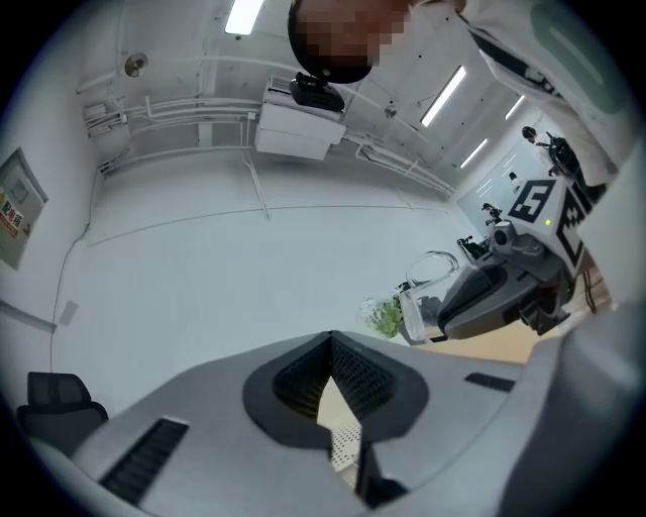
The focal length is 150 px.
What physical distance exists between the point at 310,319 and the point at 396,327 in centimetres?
60.6

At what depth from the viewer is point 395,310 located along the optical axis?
0.449 meters

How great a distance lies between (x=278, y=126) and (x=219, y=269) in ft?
4.446

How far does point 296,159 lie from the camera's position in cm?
167.6

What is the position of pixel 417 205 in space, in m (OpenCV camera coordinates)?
(1.732, -0.963, 2.524)

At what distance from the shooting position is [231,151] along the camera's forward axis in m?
1.317

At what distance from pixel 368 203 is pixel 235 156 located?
1649 mm

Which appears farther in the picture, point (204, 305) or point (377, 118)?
point (377, 118)

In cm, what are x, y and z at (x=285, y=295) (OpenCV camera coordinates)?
(-25.2, 24.6, 94.0)

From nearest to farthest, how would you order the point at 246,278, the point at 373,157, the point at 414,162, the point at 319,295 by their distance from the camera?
the point at 246,278
the point at 319,295
the point at 373,157
the point at 414,162

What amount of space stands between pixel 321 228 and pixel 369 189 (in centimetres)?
120.4

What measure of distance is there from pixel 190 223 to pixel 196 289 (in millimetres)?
498

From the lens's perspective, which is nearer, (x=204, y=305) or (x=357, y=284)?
(x=204, y=305)

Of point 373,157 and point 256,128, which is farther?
point 373,157

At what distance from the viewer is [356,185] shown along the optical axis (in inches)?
75.93

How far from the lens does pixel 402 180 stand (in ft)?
9.388

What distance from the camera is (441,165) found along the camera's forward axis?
299.3cm

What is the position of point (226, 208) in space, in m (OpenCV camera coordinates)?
(-0.766, -0.379, 1.045)

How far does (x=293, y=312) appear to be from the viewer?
91.2 cm

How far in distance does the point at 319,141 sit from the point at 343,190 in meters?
0.619

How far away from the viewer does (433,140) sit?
2.355 m

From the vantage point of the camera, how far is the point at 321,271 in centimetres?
112.6

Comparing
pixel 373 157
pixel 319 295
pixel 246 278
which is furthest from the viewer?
pixel 373 157
